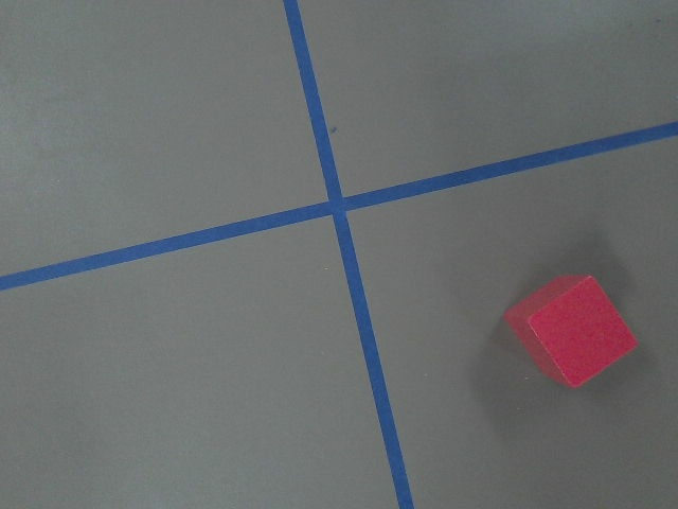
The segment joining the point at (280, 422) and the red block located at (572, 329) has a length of 204 mm.
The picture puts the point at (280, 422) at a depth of 349 mm.
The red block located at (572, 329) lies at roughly 297 mm from the camera.
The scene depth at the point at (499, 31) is 359 mm.
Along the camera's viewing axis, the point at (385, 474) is 346 mm out.
